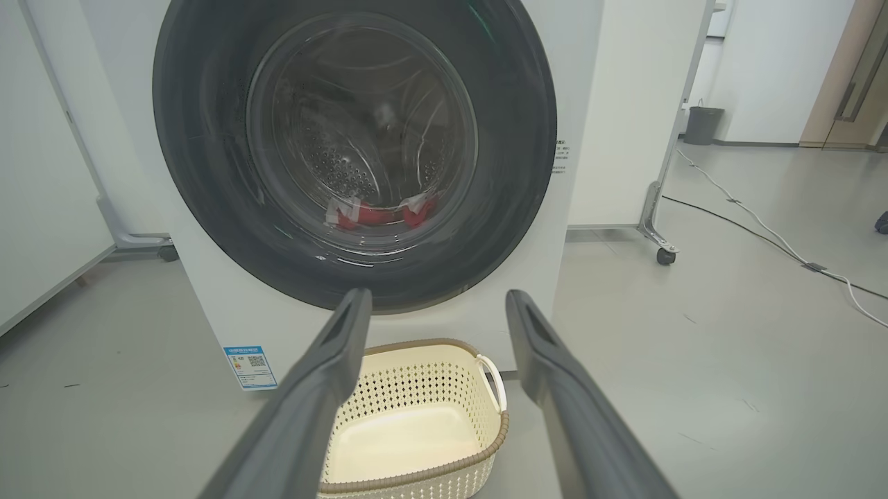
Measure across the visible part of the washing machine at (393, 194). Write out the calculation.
Actual size ≈ 57.4 cm
Endpoints: (157, 194), (571, 194)
Size in pixels = 571 − 157 = 414 px
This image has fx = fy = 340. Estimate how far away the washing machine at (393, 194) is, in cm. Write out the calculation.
Distance = focal length × actual size ÷ size in pixels = 340 × 57.4 ÷ 414 = 47.1 cm
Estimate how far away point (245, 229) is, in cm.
46.0
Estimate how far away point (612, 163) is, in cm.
107.0
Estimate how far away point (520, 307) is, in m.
0.094
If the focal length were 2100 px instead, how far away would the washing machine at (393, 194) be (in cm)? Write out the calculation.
Distance = focal length × actual size ÷ size in pixels = 2100 × 57.4 ÷ 414 = 291.2 cm
